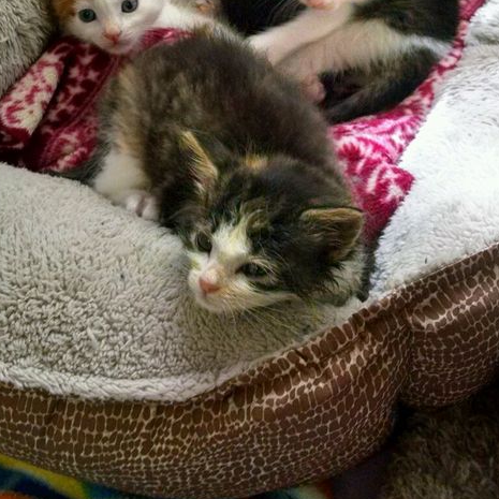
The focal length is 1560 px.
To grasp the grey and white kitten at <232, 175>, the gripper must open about eleven centimetres.
